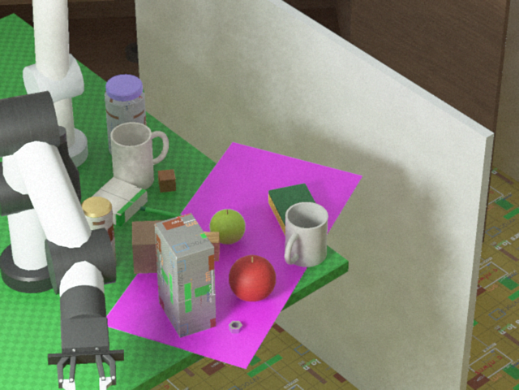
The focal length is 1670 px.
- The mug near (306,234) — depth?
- Roughly 2.79 m from the viewpoint.
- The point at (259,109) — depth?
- Roughly 3.47 m from the viewpoint.
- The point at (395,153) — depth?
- Roughly 3.16 m from the viewpoint.
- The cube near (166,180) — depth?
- Roughly 2.98 m from the viewpoint.
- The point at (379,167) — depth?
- Roughly 3.23 m from the viewpoint.
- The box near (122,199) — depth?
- Roughly 2.94 m from the viewpoint.
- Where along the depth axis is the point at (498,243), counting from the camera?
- 4.01 m from the camera.
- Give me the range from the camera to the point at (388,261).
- 3.34 m from the camera.
